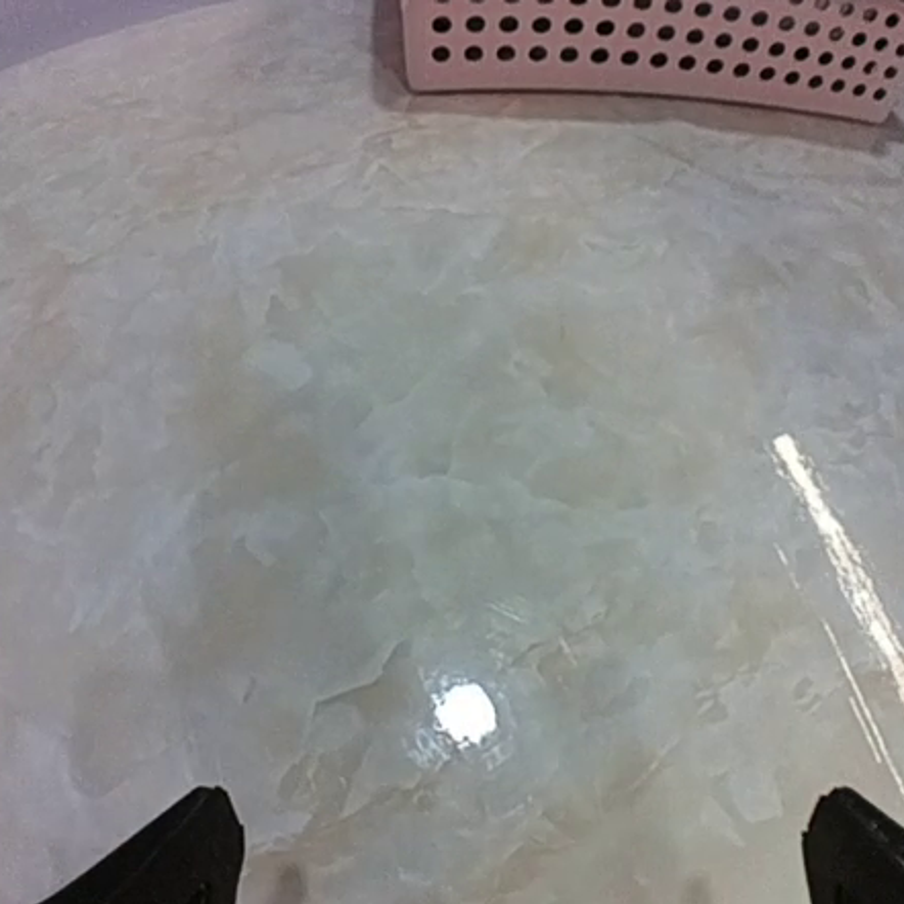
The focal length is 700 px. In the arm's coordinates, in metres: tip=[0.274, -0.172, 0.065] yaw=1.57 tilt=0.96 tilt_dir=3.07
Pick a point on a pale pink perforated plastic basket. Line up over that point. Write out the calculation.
Pale pink perforated plastic basket: pixel (815, 56)
Going straight down, the gripper lands at: (496, 843)
Offset right in the picture ≈ 0.150 m
Offset up in the picture ≈ 0.327 m
Picture right, in the arm's axes = (cos(yaw), sin(yaw)) = (cos(1.57), sin(1.57)) = (0.001, 1.000)
Picture up, in the arm's axes = (-sin(yaw), cos(yaw)) = (-1.000, 0.001)
Move = offset right × picture right + offset up × picture up = 0.150 × (0.001, 1.000) + 0.327 × (-1.000, 0.001) = (-0.327, 0.150) m
Target = tip + move = (0.274, -0.172) + (-0.327, 0.150) = (-0.053, -0.022) m
Distance to move = √((-0.327)² + 0.150²) = 0.360 m
Lined up to begin with (within 0.02 m)? 0.360 ≥ 0.02, so no
